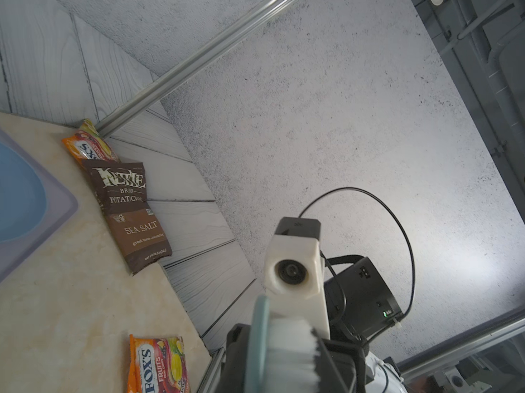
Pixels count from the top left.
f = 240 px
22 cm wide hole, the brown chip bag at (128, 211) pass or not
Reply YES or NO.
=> YES
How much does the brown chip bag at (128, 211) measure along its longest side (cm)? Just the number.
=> 25.6
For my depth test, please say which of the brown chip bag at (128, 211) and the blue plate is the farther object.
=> brown chip bag
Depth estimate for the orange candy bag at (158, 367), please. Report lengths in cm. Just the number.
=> 46.3
